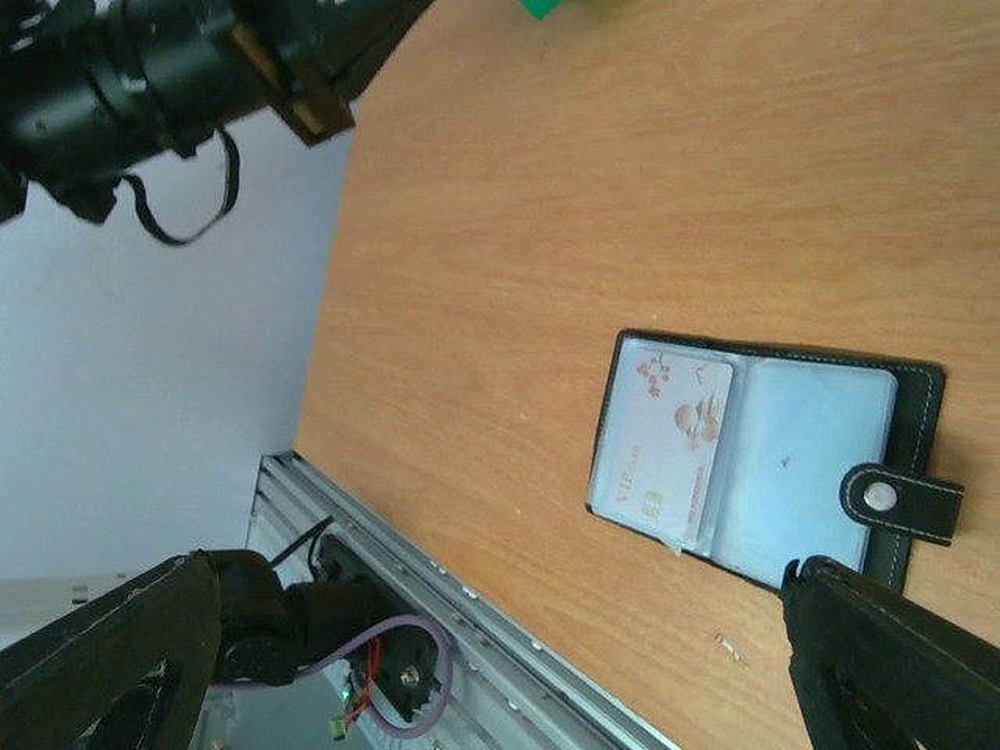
Does the claw lie to the left of the black bifold card holder @ (755, 457) here? Answer in JSON. Answer: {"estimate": true}
Which horizontal direction in the frame should the gripper slide to get away from the thin whitish plastic credit card? Answer in JSON. Answer: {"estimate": "left"}
If the gripper moves 4 in forward, will its fingertips overshoot the black bifold card holder @ (755, 457)? Answer in JSON. Answer: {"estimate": false}
